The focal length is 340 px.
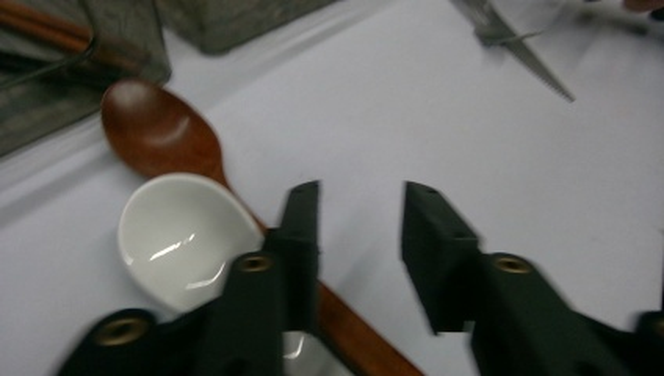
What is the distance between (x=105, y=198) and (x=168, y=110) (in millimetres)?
48

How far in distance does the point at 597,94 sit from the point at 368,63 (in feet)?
0.584

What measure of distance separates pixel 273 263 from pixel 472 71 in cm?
23.4

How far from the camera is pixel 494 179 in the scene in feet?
0.612

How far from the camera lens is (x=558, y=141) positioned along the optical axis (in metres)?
0.215

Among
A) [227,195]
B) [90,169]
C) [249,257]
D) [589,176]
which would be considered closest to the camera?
[249,257]

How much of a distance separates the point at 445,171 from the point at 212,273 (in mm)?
128

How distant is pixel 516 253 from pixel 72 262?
188 millimetres

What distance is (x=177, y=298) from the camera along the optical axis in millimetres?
119

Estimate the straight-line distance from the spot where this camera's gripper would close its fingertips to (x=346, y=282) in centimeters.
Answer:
4.0

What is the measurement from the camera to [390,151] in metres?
0.187

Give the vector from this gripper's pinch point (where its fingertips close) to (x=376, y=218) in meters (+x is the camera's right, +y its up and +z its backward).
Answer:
(0.011, -0.007, -0.046)

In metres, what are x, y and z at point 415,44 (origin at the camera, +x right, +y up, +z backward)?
(0.063, 0.109, -0.258)

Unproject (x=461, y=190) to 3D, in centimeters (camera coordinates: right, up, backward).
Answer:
(6.8, -0.1, -17.8)

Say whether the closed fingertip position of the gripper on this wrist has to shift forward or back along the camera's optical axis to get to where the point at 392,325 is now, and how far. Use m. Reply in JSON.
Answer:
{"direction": "forward", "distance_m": 0.018}

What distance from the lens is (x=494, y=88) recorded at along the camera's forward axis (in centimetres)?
23.9

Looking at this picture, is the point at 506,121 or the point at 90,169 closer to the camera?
the point at 90,169

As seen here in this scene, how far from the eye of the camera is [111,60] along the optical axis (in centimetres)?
15.9

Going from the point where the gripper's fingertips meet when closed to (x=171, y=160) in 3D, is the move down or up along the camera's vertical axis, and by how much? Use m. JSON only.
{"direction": "up", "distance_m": 0.019}

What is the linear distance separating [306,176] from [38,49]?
165mm

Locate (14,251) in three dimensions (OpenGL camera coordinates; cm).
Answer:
(-11.8, -2.4, -12.6)

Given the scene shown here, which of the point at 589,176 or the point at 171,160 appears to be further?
the point at 589,176

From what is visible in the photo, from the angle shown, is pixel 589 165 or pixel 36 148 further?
pixel 589 165

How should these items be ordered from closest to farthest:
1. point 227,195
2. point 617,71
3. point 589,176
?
point 227,195, point 589,176, point 617,71

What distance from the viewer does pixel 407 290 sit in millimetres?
141

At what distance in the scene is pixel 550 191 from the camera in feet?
0.615

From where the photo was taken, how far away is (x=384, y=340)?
0.121m
